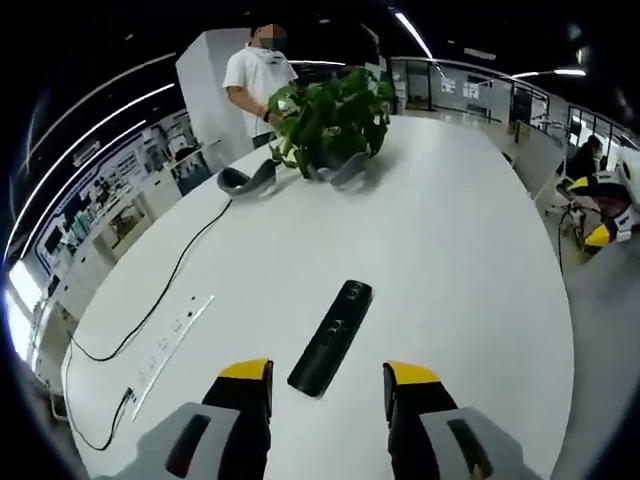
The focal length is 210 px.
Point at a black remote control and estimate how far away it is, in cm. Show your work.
Pixel: (331, 336)
Opposite edges: (318, 328), (349, 347)
Apparent size = √((349 - 318)² + (347 - 328)²) = 36 px
Actual size ≈ 4.1 cm
Distance from the camera = focal length × actual size / apparent size = 210 × 4.1 / 36 = 23.9 cm
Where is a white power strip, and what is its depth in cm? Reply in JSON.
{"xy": [170, 339], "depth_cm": 24.8}
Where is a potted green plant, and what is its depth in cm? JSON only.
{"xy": [330, 114], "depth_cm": 39.5}
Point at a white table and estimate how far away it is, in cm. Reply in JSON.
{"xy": [461, 260], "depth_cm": 27.4}
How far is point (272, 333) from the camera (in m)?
0.24
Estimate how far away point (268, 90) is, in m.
0.95
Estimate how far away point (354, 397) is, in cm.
17.9
